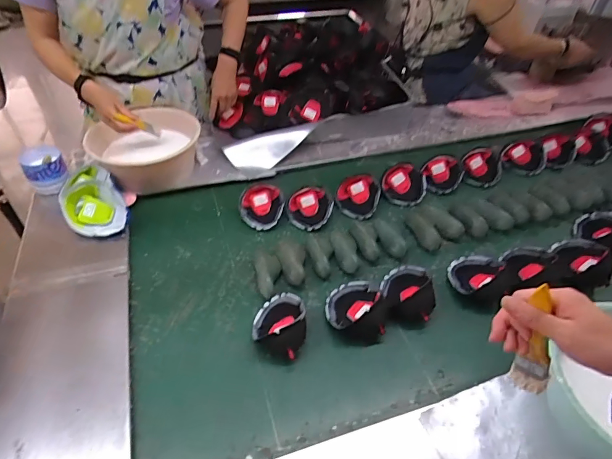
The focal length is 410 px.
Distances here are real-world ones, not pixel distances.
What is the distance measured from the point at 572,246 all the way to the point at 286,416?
0.79m

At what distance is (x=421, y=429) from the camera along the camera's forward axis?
695 millimetres

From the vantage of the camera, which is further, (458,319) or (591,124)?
(591,124)

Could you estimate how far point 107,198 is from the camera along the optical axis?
1.03m

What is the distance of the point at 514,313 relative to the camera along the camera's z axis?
0.41 metres

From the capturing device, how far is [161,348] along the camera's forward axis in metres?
0.82

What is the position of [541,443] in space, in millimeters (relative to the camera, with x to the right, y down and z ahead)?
(383, 349, 668)

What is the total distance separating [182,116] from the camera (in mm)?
1251

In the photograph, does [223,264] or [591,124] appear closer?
[223,264]

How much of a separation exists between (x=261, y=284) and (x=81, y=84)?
0.71 m

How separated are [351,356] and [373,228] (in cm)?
37.9

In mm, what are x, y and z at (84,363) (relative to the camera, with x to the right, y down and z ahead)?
(-412, 249, 764)

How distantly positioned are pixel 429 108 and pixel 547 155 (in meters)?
0.45

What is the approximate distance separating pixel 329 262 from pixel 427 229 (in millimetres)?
266

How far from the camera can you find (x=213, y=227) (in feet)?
3.62

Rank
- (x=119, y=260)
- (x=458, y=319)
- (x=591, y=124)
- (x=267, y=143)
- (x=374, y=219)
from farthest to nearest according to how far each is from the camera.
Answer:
(x=591, y=124), (x=267, y=143), (x=374, y=219), (x=119, y=260), (x=458, y=319)

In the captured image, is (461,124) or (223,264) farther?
(461,124)

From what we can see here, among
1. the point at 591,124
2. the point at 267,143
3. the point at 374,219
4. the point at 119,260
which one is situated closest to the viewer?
the point at 119,260

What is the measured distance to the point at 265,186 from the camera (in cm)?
114.7

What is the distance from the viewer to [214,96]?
1.27 m

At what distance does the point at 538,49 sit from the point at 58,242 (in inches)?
69.45

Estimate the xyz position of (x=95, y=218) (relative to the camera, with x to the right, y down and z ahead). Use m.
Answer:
(-0.526, -0.029, 1.028)

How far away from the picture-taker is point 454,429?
27.35 inches
